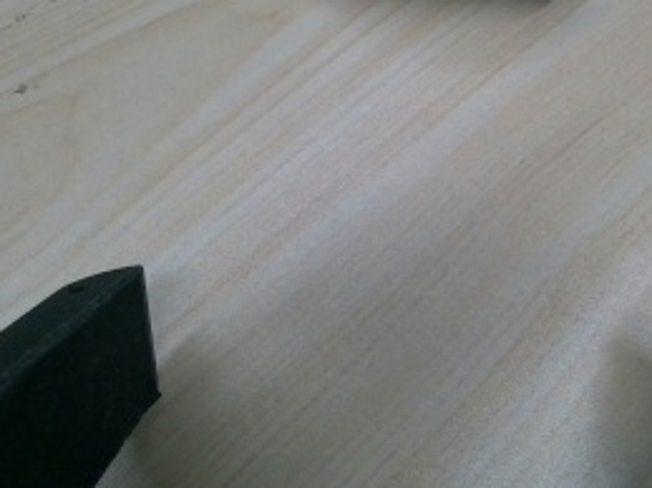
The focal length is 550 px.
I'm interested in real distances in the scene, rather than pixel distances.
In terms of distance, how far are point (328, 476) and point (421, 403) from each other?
0.066ft

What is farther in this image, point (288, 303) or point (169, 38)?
point (169, 38)

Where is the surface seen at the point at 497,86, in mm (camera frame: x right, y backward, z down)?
(41, -127, -37)

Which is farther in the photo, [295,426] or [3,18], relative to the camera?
[3,18]

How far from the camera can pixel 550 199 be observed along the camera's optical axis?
0.113 m

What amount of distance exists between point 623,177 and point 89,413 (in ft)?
0.360

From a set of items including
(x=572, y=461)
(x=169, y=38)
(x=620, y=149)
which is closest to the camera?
(x=572, y=461)

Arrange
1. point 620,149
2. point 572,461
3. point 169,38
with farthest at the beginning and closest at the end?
1. point 169,38
2. point 620,149
3. point 572,461

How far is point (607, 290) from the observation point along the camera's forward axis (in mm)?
103

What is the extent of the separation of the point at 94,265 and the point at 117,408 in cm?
4.3

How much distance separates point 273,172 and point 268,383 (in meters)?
0.046

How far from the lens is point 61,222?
0.386ft

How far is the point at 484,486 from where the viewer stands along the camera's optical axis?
89mm

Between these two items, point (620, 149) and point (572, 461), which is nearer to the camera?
point (572, 461)

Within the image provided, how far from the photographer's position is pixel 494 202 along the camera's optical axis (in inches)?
4.46

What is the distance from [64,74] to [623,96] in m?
0.134

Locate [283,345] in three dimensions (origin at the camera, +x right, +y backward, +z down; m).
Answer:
(-0.008, -0.103, 0.019)

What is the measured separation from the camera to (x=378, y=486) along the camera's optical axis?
90 mm

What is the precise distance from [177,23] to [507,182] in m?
0.092

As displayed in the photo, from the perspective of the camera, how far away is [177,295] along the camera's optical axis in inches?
4.28

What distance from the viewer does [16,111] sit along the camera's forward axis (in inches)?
5.19

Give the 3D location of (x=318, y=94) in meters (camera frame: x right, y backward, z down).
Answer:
(-0.001, -0.130, -0.035)

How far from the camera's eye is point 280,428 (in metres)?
0.096
